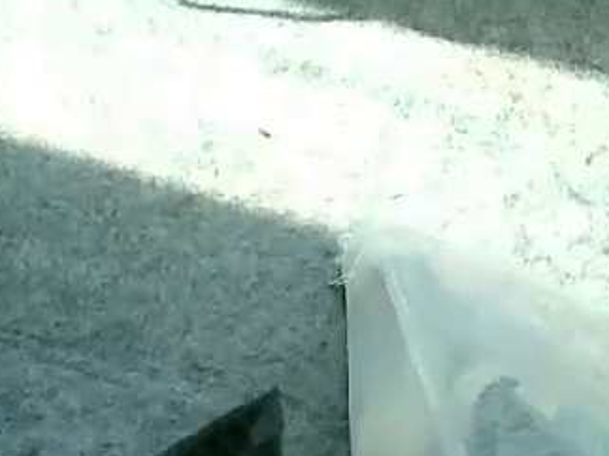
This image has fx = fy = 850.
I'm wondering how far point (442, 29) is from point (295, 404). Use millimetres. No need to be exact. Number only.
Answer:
146
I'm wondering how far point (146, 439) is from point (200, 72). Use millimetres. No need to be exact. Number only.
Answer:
130
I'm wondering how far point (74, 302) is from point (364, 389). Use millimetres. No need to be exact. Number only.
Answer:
100
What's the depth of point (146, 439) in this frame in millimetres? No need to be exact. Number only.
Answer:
266
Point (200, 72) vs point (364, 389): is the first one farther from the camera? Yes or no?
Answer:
Yes
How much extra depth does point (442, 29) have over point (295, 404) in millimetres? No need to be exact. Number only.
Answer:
44
